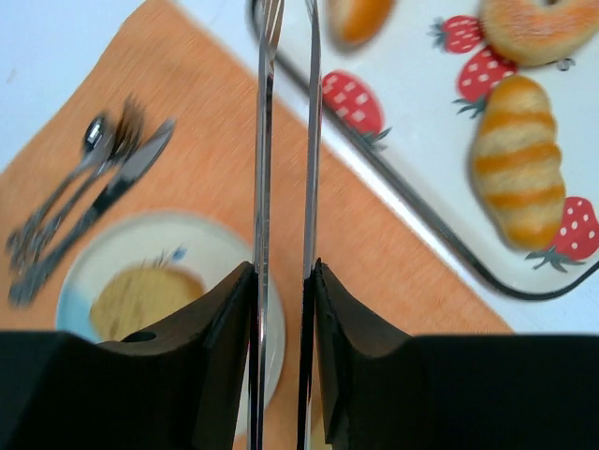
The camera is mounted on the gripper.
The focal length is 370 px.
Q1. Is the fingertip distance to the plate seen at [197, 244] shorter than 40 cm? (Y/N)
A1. Y

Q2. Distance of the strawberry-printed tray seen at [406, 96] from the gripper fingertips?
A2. 22.3 cm

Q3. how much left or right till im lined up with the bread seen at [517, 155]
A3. 15.9 cm to the right

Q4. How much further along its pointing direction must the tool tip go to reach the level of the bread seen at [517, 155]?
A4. 12.3 cm

